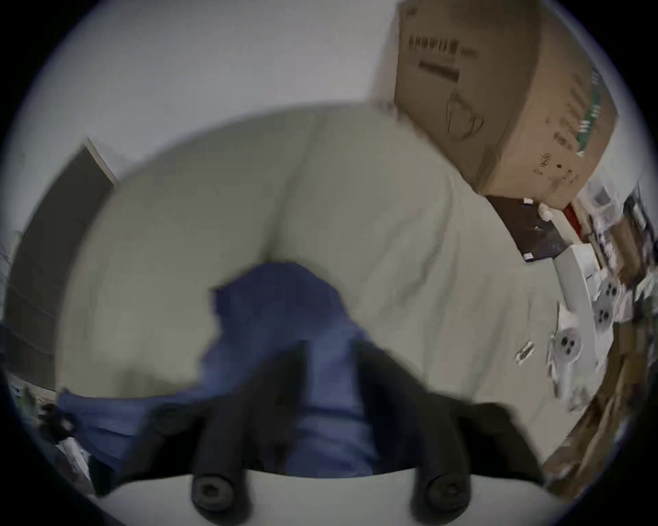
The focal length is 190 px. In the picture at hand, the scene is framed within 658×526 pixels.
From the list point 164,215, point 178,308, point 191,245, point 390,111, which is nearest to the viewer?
point 178,308

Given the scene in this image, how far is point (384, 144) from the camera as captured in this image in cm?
34.4

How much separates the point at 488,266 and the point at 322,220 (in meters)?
0.254

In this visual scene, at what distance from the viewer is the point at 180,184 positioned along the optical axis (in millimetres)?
305

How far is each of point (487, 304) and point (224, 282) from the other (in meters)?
0.343

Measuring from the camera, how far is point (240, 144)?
0.353m

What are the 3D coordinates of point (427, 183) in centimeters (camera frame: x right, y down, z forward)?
(17.1, -13.9, 29.4)

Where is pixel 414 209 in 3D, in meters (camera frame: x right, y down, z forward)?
(0.127, -0.081, 0.266)

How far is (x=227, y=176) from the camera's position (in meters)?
0.303

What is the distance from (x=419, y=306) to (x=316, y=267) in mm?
128

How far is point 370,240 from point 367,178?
121 millimetres

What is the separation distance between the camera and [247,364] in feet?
0.554

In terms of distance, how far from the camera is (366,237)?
243mm

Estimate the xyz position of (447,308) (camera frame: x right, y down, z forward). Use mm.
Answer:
(142, 55, 202)

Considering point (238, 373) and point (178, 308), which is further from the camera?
point (178, 308)

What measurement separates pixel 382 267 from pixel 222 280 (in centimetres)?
19.5

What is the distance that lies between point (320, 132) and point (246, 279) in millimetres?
347

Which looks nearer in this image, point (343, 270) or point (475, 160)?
point (343, 270)

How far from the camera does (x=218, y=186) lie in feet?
0.957

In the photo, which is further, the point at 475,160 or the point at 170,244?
the point at 475,160

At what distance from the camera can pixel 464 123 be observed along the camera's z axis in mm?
287

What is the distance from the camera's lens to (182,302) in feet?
0.665

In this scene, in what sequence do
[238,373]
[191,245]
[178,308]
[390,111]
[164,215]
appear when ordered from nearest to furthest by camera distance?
[238,373] → [178,308] → [191,245] → [164,215] → [390,111]
